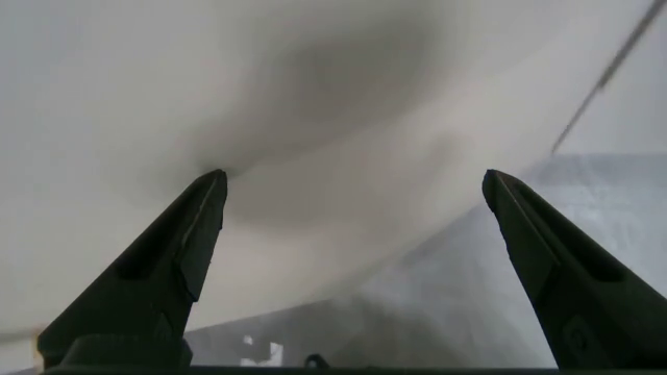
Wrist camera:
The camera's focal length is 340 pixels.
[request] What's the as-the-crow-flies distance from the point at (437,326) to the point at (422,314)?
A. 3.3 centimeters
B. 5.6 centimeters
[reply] A.
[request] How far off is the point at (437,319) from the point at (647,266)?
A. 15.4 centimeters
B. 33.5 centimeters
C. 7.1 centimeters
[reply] B.
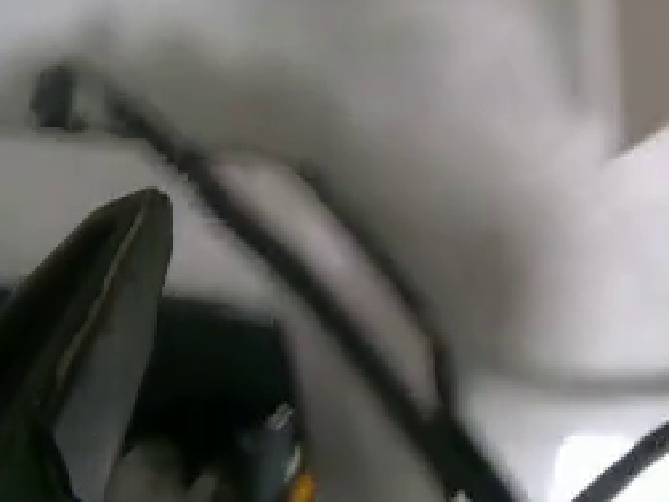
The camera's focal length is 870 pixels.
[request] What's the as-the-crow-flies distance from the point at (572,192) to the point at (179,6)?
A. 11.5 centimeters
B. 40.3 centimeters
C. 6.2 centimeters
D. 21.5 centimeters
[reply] B.
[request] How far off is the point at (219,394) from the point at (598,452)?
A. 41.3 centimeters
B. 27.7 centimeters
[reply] A.
